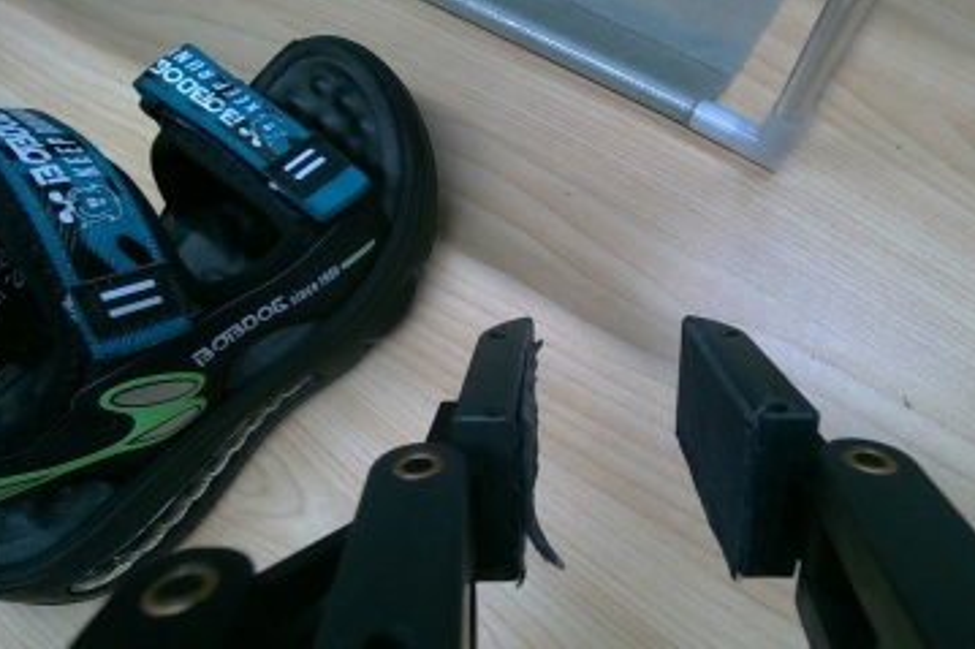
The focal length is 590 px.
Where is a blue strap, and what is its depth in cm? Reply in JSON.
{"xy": [194, 93], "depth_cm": 15.6}
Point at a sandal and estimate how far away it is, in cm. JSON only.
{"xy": [172, 321], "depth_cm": 13.3}
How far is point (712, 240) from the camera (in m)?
0.205
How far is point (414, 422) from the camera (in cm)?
19.2
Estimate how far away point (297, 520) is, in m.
0.184
